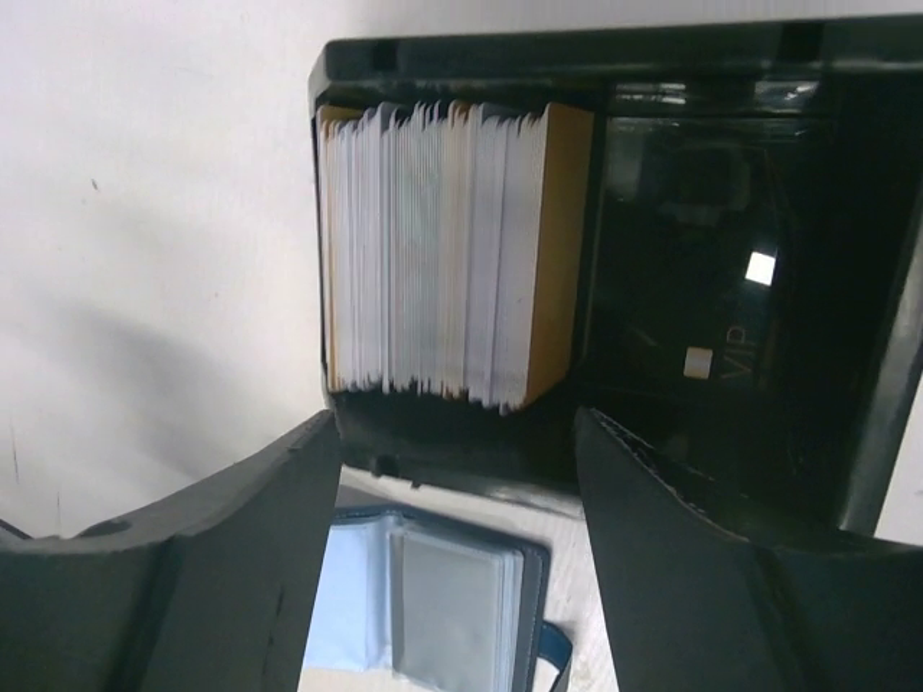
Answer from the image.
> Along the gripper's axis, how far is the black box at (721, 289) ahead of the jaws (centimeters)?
5.8 centimeters forward.
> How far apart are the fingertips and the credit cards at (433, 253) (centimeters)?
5.3 centimeters away.
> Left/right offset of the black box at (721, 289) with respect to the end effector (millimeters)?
Just about 90 millimeters to the right.
